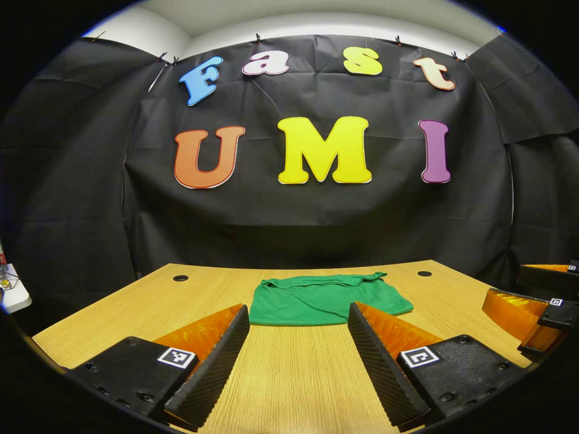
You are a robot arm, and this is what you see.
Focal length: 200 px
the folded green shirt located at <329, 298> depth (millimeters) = 465
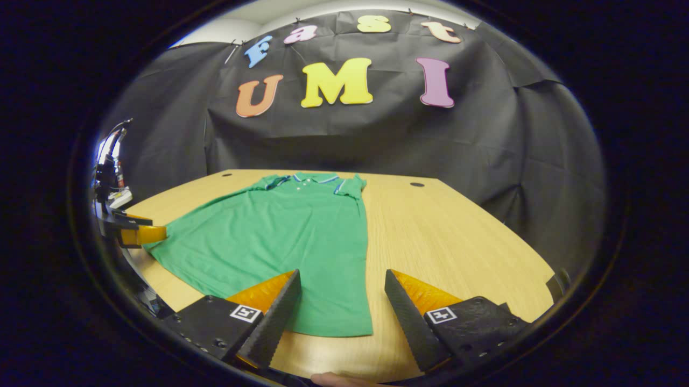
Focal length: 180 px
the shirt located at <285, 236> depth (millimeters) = 266
